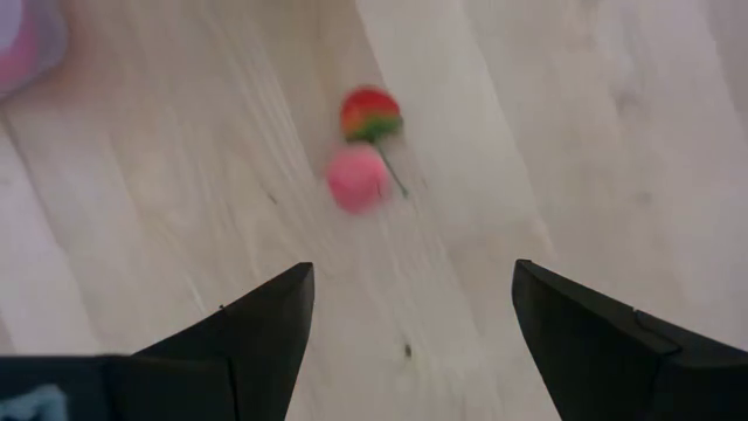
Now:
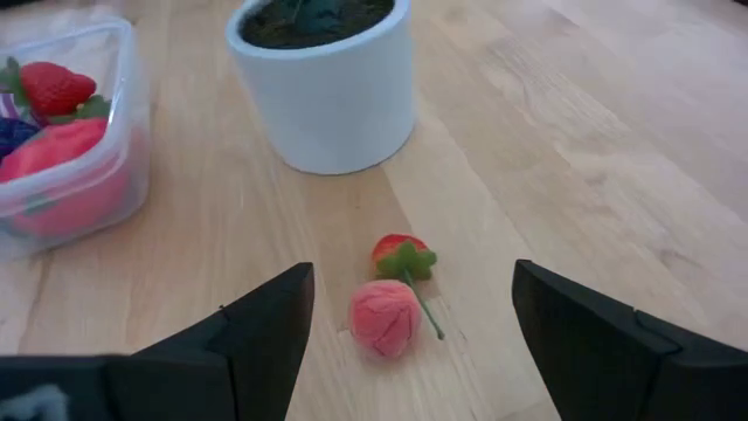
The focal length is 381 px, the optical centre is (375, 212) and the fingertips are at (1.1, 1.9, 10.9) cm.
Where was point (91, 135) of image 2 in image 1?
out of view
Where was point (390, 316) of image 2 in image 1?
[362, 188]
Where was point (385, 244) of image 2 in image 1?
[355, 110]
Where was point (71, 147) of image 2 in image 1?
out of view
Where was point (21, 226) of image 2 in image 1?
out of view
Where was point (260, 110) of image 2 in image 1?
out of view
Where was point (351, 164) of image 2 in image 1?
out of view
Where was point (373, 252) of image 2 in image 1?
[343, 108]
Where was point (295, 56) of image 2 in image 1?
out of view
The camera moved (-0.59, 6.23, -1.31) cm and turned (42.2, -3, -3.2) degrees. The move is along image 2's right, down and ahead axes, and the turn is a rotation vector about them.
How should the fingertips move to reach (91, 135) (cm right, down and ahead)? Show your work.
Match in image 1: out of view, so can't triangulate
Estimated depth ≈ 19.1 cm
Right of the camera ≈ -14.4 cm
Down from the camera ≈ -3.9 cm
From the fingertips = (right, down, depth) − fingertips = (-14.4, -3.9, 19.1) − (1.1, 1.9, 10.9) = (-15.5, -5.8, 8.2) cm
Would closing now pinch that exact spot? no
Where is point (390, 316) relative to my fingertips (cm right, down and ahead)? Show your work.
Match in image 1: (362, 188)
Lens distortion: small
Without the rotation = (362, 188) rotated by (-42.2, 3, 3.2) degrees = (374, 516)
Parallax in y = 516 − 316 = 200 px
Pixels from centre = 516 − 212 = 304 px
Depth = (focal length × move down − pixels from centre × move ahead) ÷ parallax = (381 × 6.23 − 304 × (-1.31)) ÷ 200 = (2373.63 − (-398.24)) ÷ 200 = 2771.87 ÷ 200 = 13.9 cm
Right of the camera = (x − centre x) × depth ÷ focal length = (390 − 375) × 13.9 ÷ 381 = 0.5 cm
Down from the camera = (y − centre y) × depth ÷ focal length = (316 − 212) × 13.9 ÷ 381 = 3.8 cm
From the fingertips = (right, down, depth) − fingertips = (0.5, 3.8, 13.9) − (1.1, 1.9, 10.9) = (-0.6, 1.9, 3.0) cm
Would closing now pinch that exact spot? no
